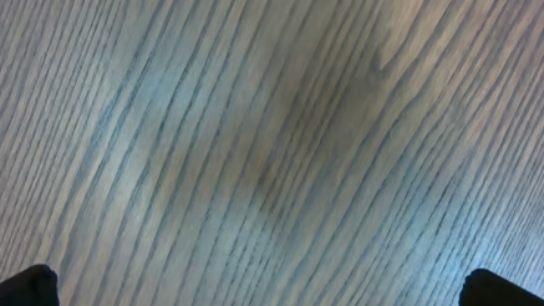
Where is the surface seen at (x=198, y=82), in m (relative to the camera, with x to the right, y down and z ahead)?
(-0.038, -0.036, 0.208)

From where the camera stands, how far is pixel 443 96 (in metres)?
0.21

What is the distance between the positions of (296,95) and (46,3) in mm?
135

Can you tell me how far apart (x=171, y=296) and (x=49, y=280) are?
0.469 feet

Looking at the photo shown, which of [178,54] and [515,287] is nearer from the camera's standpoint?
[515,287]

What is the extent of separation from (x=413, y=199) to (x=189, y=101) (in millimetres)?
131

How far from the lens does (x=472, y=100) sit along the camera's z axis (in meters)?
0.21

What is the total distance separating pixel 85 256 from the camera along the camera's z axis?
0.719 ft

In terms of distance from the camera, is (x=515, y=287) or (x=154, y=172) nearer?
(x=515, y=287)

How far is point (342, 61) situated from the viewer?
0.685 ft

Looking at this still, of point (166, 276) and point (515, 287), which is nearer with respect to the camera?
point (515, 287)

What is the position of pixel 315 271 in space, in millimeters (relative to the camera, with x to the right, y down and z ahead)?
(24, 66, 225)

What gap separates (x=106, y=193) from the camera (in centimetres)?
21.4

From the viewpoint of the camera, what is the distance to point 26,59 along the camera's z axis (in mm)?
203

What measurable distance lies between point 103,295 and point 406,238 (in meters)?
0.17

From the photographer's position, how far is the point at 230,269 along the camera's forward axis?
8.78 inches

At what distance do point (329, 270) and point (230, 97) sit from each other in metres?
0.11

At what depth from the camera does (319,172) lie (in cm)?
21.7

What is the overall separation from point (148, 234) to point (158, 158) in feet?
0.14

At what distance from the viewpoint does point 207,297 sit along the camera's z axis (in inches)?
8.86

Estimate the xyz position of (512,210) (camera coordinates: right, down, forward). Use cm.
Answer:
(13.3, 3.2, 22.4)
